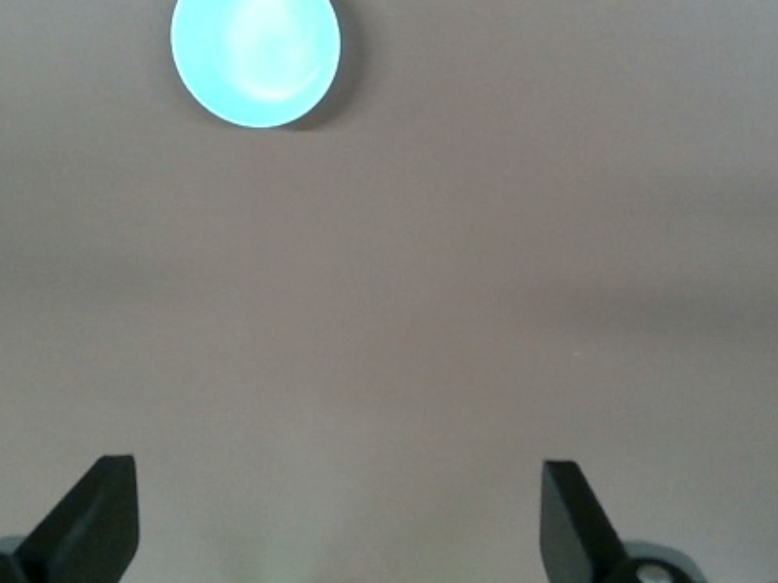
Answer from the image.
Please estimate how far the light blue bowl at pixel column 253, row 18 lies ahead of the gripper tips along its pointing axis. Around 0.38 metres to go.
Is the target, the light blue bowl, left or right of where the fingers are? Left, judging by the image.
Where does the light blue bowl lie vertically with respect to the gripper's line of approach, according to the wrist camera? I'd say 0.17 metres up.
